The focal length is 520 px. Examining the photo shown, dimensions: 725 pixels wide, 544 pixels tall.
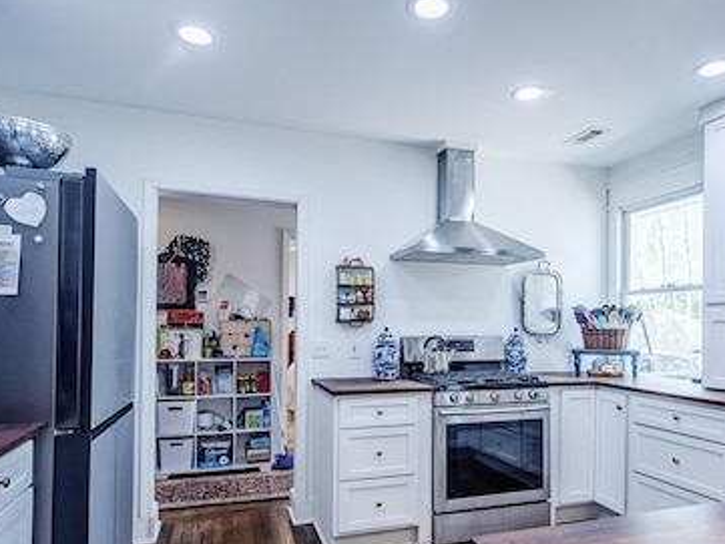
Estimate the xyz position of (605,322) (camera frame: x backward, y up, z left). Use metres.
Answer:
(-3.47, -0.36, -1.72)

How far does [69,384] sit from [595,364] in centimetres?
321

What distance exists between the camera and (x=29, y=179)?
1.98 metres

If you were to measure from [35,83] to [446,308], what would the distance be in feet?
8.89

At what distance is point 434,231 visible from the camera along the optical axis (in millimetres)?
3374

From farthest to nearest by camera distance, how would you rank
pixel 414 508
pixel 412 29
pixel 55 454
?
pixel 414 508 → pixel 412 29 → pixel 55 454

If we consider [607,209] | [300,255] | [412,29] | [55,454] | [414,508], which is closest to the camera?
[55,454]

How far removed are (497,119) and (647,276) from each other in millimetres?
1693

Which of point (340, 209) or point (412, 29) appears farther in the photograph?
point (340, 209)

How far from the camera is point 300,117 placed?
3259 mm

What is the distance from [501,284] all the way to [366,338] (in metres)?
1.10

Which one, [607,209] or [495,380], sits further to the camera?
[607,209]

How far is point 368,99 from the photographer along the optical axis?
2969mm

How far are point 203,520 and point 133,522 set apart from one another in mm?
520

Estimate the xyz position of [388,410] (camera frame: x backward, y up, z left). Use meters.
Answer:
(-2.86, -0.79, -0.16)

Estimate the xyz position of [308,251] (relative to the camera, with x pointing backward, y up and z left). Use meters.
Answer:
(-3.41, 0.11, 0.33)

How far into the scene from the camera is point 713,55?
2352 millimetres

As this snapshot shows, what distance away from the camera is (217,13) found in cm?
223

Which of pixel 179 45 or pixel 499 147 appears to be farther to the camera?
pixel 499 147

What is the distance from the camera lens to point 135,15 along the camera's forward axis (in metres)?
2.28

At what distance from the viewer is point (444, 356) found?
11.3 feet

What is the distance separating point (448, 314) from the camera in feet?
12.0

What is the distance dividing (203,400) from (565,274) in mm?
3320
